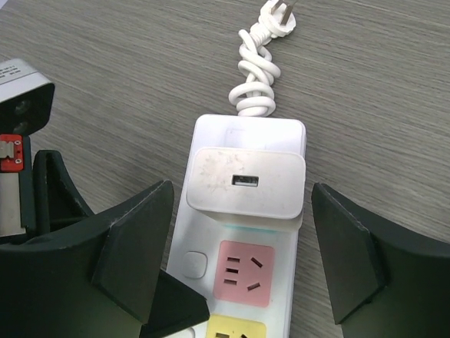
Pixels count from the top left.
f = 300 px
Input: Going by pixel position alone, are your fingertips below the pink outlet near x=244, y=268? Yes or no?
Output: No.
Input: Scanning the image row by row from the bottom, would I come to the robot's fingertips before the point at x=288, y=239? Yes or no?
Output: No.
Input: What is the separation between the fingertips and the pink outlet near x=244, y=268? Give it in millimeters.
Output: 57
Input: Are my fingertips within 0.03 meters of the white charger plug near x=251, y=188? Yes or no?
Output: Yes.
